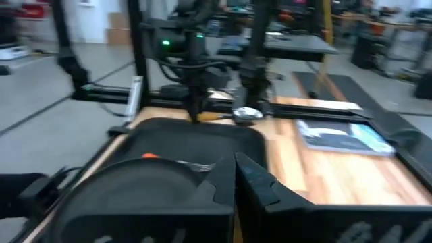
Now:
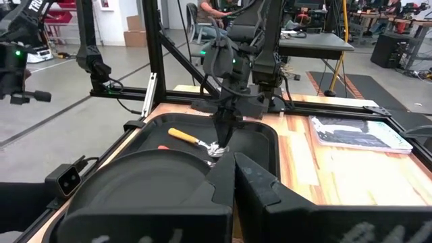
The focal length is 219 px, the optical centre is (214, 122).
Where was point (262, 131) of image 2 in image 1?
[250, 135]
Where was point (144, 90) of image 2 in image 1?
[127, 91]
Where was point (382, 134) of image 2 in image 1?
[365, 137]
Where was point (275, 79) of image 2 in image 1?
[262, 83]
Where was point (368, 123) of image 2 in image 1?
[352, 126]
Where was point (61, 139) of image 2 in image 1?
[38, 142]
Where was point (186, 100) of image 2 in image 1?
[172, 104]
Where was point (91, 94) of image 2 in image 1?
[70, 97]
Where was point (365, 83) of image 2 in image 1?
[345, 83]
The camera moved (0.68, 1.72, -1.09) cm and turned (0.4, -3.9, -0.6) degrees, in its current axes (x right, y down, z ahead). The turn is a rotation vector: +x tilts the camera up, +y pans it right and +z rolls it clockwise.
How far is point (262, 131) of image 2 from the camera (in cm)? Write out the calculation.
Same point in image 1: (250, 135)
Lens distortion: small
Without the rotation = (250, 135) rotated by (-0.4, 3.9, 0.6) degrees = (265, 137)
Shift in y = 137 - 131 = 6 px, too small to triangulate
Depth by eye ~ 59.1 cm
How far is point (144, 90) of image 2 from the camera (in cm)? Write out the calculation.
Same point in image 1: (127, 91)
Lens distortion: small
Without the rotation = (127, 91) rotated by (-0.4, 3.9, 0.6) degrees = (144, 92)
Shift in y = 92 - 90 = 2 px, too small to triangulate
Depth by eye ~ 81.8 cm
